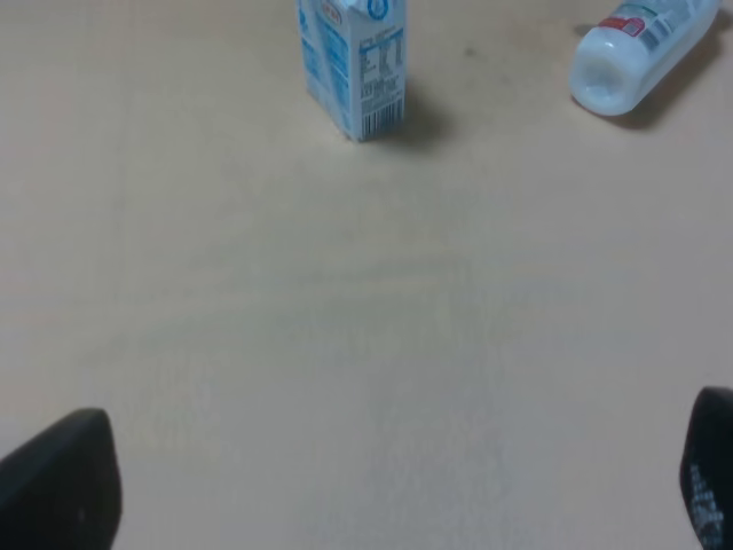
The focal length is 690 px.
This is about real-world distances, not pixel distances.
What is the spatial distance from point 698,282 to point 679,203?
5.1cm

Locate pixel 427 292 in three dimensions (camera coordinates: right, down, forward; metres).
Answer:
(0.033, 0.011, 0.363)

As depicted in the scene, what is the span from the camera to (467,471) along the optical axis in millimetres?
313

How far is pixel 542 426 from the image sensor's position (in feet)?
1.061

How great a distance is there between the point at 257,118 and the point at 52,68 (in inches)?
5.66

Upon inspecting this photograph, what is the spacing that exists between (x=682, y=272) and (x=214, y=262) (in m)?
0.247

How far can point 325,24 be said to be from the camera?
36.6 centimetres

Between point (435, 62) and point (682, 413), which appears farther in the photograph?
point (435, 62)

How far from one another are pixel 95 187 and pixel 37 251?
0.049 m

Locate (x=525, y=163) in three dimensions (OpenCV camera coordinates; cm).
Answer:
(9.3, -6.3, 40.9)

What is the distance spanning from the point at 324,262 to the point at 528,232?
0.113 meters

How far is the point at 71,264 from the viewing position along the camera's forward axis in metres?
0.376

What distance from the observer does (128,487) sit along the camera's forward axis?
31.2 centimetres

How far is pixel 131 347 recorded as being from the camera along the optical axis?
349 mm

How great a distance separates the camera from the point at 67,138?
424 millimetres

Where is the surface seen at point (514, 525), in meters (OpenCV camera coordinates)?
(0.064, 0.109, 0.301)

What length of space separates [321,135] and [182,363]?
6.43 inches

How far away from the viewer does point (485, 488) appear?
309mm

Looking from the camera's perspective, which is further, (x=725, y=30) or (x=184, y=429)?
(x=725, y=30)

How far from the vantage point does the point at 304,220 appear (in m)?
0.389

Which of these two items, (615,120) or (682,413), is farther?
(615,120)
